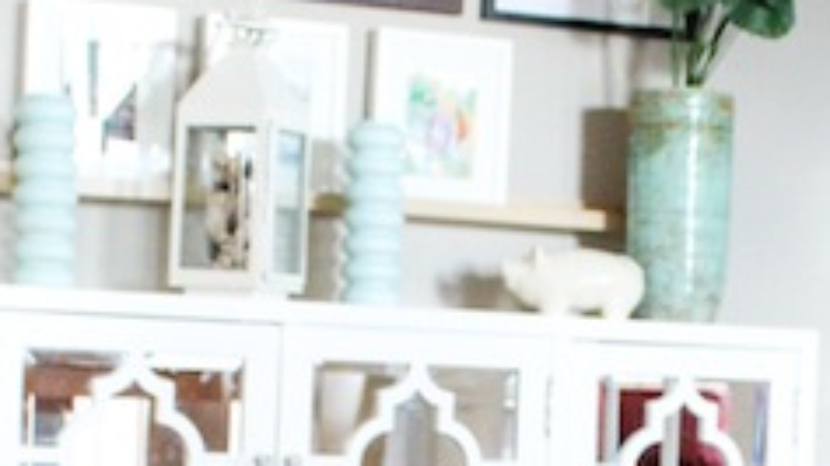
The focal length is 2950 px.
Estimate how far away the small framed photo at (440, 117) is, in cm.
462.1
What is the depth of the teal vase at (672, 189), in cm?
457.4
